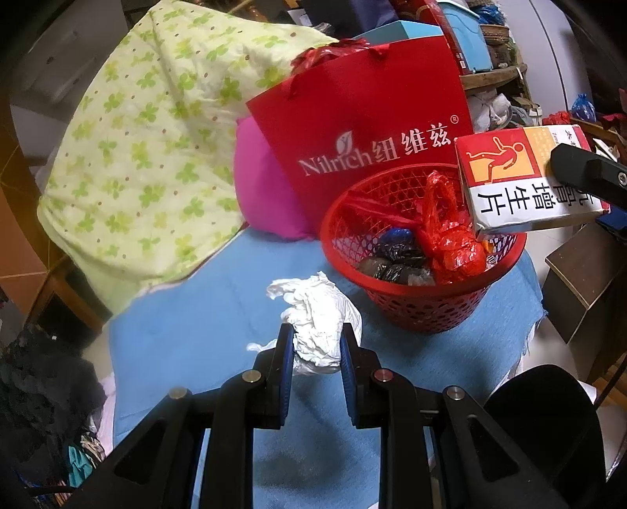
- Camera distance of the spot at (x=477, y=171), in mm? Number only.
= 82
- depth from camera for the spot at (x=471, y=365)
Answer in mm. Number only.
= 223
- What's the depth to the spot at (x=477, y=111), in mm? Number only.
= 727
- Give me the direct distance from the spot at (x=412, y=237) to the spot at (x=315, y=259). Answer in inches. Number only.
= 9.4
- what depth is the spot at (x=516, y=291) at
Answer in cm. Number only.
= 25.5
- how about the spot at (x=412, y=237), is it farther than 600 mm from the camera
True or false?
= false
